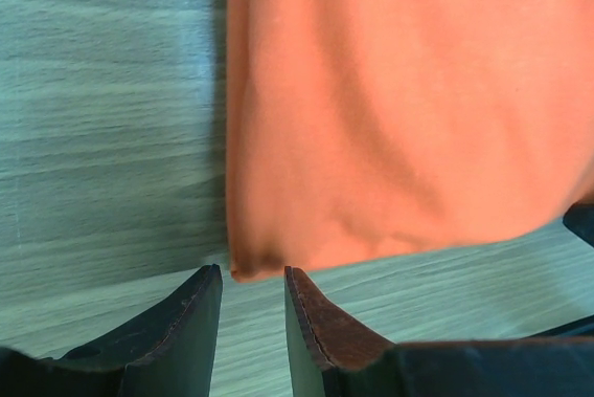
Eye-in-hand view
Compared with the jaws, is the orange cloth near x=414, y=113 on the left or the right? right
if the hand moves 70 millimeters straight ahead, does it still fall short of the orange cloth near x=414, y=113 no
